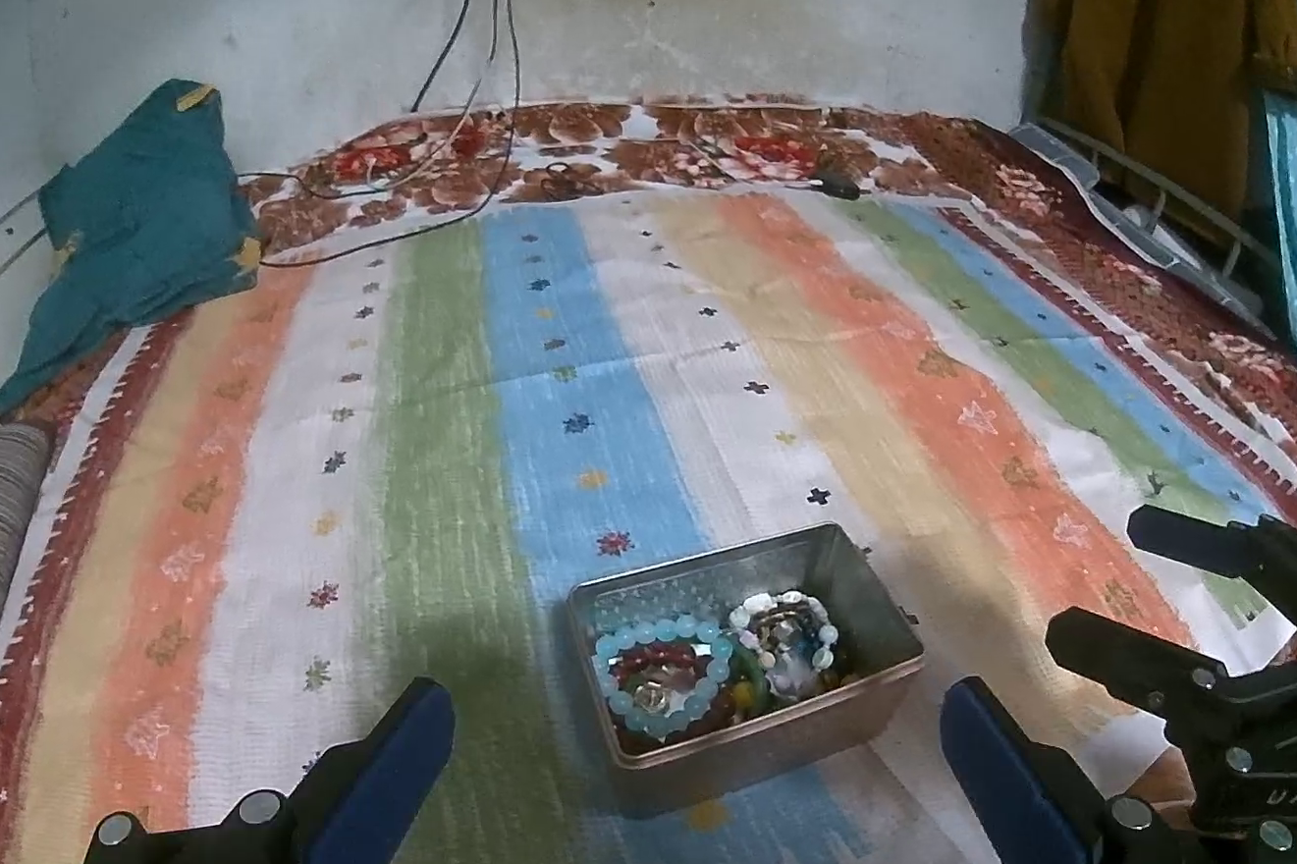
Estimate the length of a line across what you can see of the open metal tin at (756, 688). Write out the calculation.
Physical span ≈ 11.2 cm
Endpoints: (722, 548), (777, 775)
Span in the image = √((777 - 722)² + (775 - 548)²) = 234 px
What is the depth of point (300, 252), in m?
0.630
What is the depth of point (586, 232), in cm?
66.6
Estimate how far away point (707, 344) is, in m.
0.512
